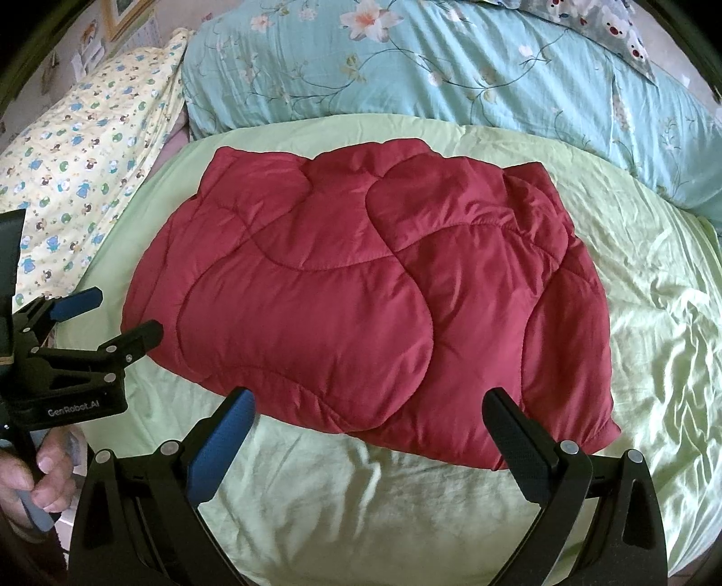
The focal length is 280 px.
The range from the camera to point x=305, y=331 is 17.4 cm.
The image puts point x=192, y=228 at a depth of 25.2 cm.
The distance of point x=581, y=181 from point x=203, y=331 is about 57.4 cm.
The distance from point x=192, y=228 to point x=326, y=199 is 15.5 cm.
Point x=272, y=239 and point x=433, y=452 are 19.9 cm apart.
